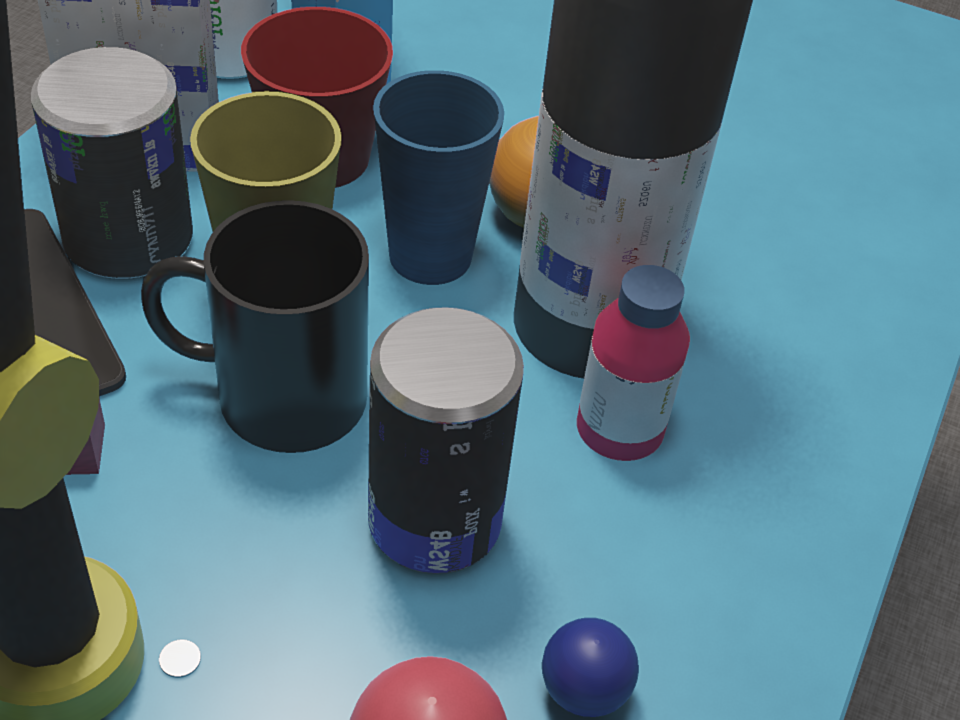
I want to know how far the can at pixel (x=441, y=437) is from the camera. 56.0 centimeters
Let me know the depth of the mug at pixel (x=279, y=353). 62.8 centimeters
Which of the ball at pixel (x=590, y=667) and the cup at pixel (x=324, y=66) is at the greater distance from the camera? the cup
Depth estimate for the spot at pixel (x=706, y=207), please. 83.5 centimeters
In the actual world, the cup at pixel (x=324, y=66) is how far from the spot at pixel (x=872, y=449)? 40.1 centimeters
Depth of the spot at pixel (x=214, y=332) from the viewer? 64.8 centimeters
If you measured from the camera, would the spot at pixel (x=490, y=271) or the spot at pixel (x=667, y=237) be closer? the spot at pixel (x=667, y=237)
